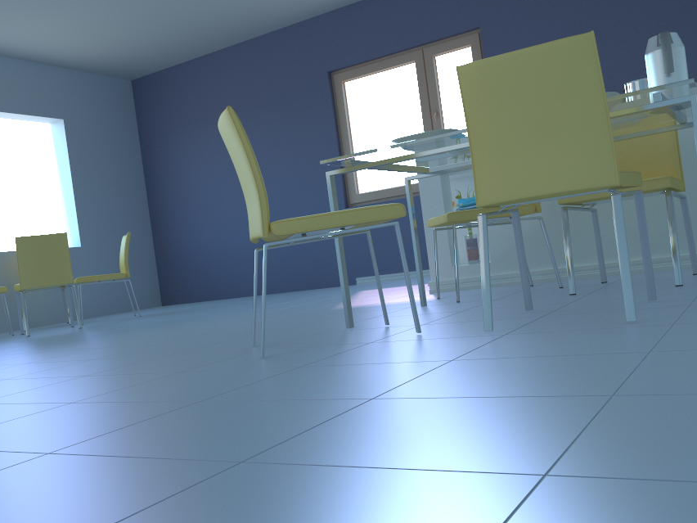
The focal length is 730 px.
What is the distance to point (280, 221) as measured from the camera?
2.01 metres

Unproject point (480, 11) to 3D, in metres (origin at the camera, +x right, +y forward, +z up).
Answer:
(1.07, 5.94, 2.02)

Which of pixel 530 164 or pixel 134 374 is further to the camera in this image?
pixel 134 374

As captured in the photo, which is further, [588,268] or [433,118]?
[433,118]

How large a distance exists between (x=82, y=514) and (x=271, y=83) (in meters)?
6.56

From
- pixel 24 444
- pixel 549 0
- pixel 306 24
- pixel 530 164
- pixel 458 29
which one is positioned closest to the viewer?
pixel 24 444

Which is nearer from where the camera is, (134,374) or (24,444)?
(24,444)

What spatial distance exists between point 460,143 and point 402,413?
1.37 meters

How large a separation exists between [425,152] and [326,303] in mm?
2074

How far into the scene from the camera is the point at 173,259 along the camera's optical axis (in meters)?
7.83

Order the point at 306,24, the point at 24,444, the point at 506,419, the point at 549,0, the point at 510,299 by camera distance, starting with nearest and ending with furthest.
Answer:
the point at 506,419, the point at 24,444, the point at 510,299, the point at 549,0, the point at 306,24

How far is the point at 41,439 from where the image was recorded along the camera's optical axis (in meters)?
1.24

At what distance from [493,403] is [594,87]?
1.01 m

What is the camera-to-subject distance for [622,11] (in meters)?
5.41

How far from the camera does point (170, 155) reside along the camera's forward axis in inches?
305

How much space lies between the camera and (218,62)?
733 centimetres

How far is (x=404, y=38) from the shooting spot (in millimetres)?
6292

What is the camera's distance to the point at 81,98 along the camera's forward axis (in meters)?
7.33

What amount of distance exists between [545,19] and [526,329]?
4.45m

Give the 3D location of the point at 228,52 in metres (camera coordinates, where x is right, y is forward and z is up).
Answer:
(-1.20, 7.25, 2.08)

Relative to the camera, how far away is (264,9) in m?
6.36

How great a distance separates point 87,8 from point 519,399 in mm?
5708

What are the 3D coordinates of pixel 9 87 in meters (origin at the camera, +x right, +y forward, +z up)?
(-3.12, 6.63, 1.60)
